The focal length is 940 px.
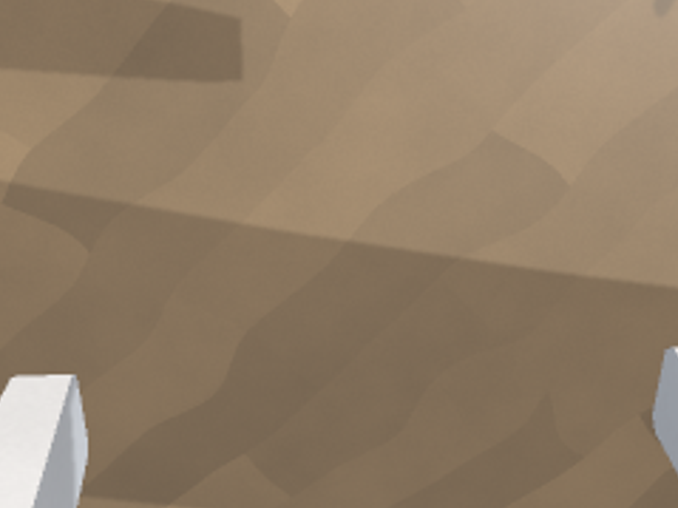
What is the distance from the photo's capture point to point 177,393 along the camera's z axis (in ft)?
0.774

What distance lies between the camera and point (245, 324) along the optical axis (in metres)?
0.226

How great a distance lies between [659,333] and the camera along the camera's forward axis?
0.775ft

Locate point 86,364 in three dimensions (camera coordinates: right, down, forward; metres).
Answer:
(-0.063, 0.027, 0.229)

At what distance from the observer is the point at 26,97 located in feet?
0.633

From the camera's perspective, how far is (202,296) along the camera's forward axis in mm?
221

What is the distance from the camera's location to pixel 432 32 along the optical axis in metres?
0.192

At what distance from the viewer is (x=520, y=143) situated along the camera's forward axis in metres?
0.207

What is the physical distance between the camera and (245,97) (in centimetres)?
19.7

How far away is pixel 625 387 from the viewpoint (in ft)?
0.802

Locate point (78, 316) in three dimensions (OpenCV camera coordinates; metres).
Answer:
(-0.063, 0.015, 0.222)
